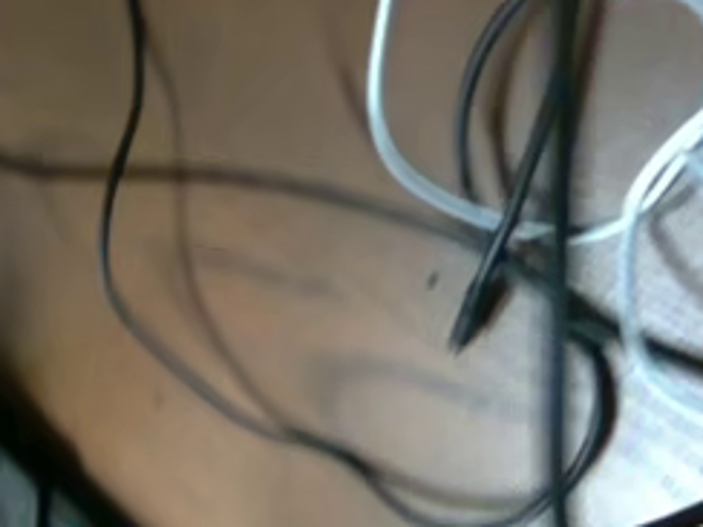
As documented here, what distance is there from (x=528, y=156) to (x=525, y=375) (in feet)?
0.24

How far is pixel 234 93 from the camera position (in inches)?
14.38

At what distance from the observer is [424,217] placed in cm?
32.0

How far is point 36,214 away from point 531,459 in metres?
0.30

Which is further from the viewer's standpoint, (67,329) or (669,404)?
(67,329)

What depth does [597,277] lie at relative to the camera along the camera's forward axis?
11.15 inches

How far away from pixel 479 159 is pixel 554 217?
3.1 centimetres

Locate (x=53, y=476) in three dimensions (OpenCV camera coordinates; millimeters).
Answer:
(-169, 121, 519)

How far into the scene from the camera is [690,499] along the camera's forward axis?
28.1 cm

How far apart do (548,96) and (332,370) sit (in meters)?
0.14

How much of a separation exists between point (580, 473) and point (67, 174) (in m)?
0.29

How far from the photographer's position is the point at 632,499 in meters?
0.29

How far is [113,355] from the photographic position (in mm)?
471

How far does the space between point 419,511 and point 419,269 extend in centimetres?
9.7

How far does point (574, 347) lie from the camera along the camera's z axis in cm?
29.4

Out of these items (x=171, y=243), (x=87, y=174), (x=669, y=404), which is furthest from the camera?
(x=87, y=174)

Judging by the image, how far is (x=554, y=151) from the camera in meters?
0.28

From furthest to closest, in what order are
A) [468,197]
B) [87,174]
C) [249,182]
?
[87,174] > [249,182] > [468,197]

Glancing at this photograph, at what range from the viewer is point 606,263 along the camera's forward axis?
11.03 inches

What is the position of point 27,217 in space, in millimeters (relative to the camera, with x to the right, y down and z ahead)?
(-173, -24, 493)

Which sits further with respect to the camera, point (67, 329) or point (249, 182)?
point (67, 329)

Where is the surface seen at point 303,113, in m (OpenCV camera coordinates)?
(-0.018, -0.055, 0.345)

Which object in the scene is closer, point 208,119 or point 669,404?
point 669,404
